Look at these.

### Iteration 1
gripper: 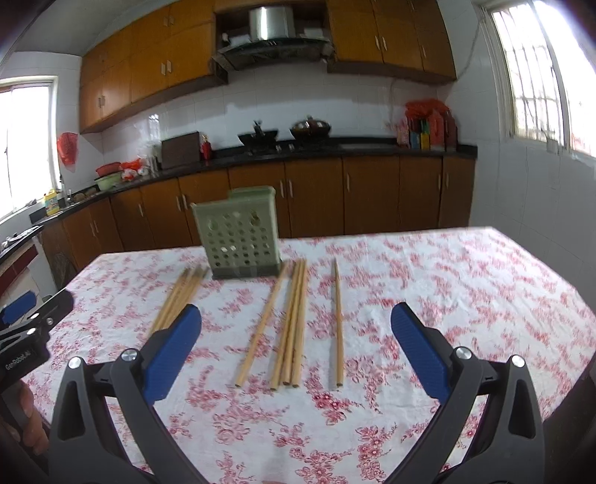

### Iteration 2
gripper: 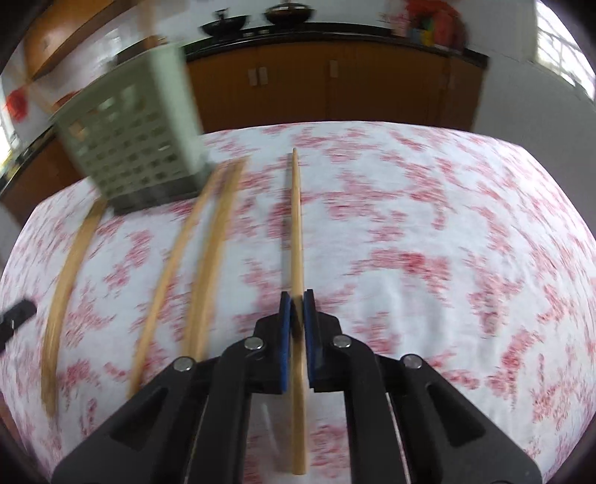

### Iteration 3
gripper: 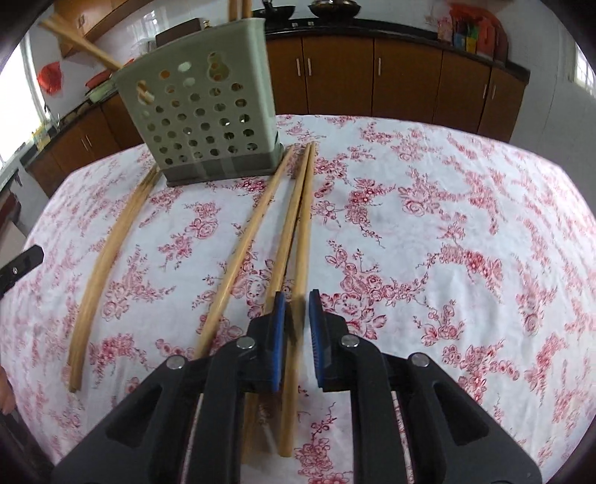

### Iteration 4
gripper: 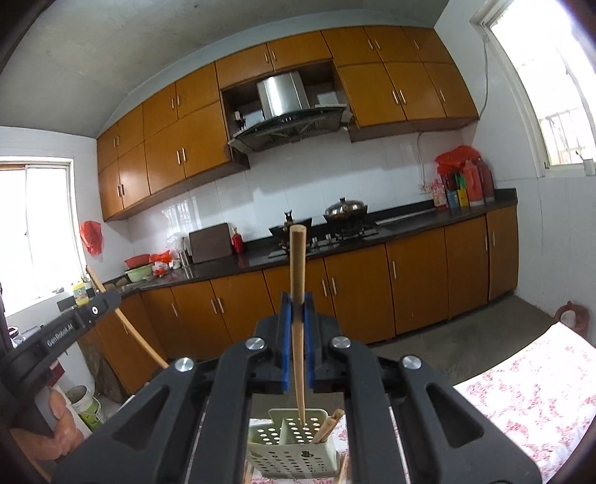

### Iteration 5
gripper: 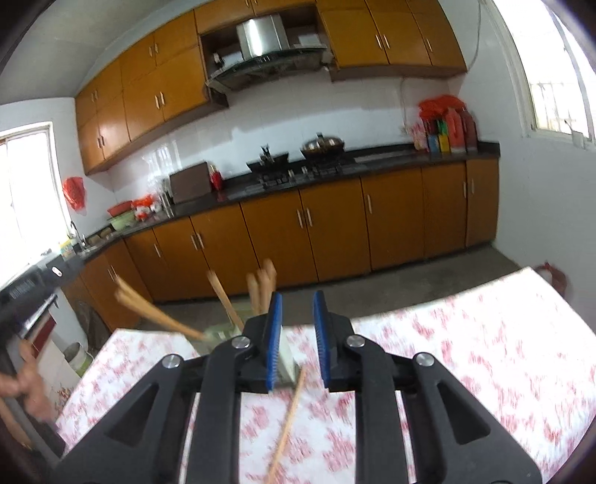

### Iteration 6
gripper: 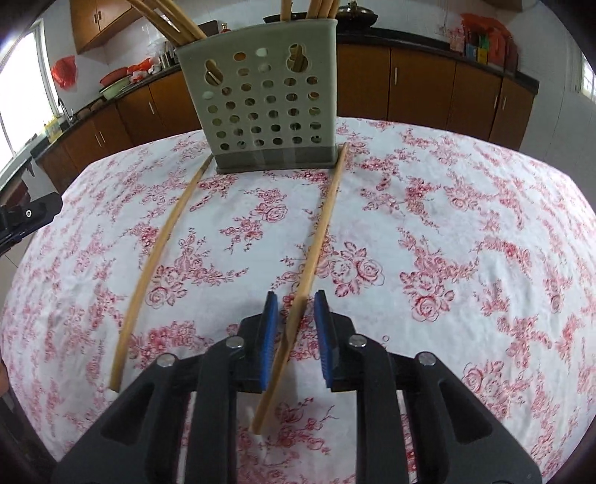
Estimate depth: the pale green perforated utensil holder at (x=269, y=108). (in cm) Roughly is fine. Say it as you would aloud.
seventeen centimetres

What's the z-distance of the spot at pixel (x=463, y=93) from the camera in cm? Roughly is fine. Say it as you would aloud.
eighty-six centimetres

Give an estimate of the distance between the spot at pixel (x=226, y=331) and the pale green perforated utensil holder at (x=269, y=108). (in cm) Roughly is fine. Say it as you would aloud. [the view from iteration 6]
seventeen centimetres

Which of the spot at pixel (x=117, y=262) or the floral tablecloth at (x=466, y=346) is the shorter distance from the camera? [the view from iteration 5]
the floral tablecloth at (x=466, y=346)

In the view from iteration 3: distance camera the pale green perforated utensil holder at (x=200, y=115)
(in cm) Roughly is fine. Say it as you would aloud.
fifteen centimetres

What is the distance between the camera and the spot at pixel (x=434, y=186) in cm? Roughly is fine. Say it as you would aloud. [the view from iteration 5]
one hundred twenty-five centimetres

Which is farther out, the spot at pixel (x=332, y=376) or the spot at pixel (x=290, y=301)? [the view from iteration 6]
the spot at pixel (x=290, y=301)

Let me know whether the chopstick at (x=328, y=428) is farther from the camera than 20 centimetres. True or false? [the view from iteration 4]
false

